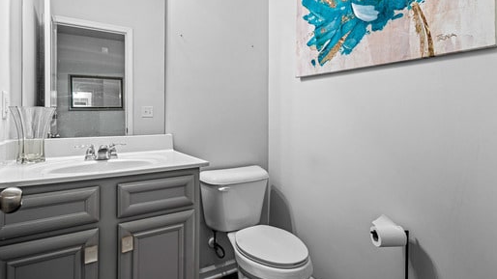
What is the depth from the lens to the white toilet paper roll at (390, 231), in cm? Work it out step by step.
Edges: (369, 231), (405, 231)
Physical size across the line of sight ~ 15.8 cm
Size in the image = 405 - 369 = 36 px
Focal length ~ 280 px
Distance from the camera = focal length * physical size / size in the image = 280 * 15.8 / 36 = 122.9 cm
